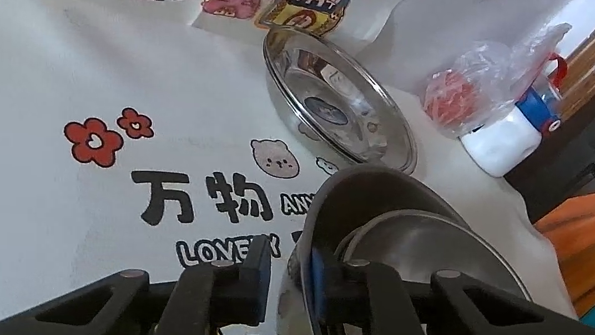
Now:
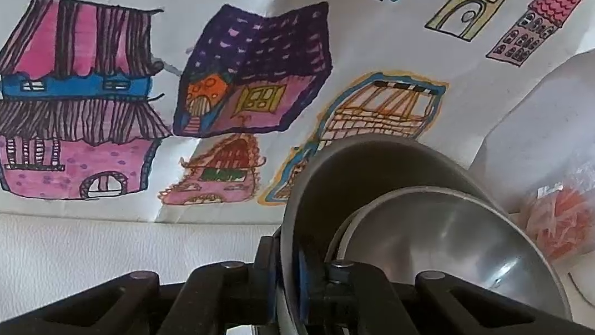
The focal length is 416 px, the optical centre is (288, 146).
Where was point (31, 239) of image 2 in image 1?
[121, 16]
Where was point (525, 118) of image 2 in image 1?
[419, 2]
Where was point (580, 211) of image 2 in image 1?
[464, 83]
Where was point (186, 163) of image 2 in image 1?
out of view
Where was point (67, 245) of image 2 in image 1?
[144, 23]
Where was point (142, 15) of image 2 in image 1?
out of view
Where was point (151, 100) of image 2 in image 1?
out of view
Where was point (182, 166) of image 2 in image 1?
out of view
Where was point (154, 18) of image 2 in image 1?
out of view
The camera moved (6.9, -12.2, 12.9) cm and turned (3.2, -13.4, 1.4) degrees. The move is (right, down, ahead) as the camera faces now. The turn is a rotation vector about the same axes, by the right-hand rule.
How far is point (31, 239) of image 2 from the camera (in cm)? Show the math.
Match in image 1: (121, 16)
Lens distortion: too large to triangulate
Depth: about 17.1 cm
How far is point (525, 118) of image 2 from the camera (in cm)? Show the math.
Match in image 1: (419, 2)
Lens distortion: too large to triangulate
Depth: about 26.1 cm
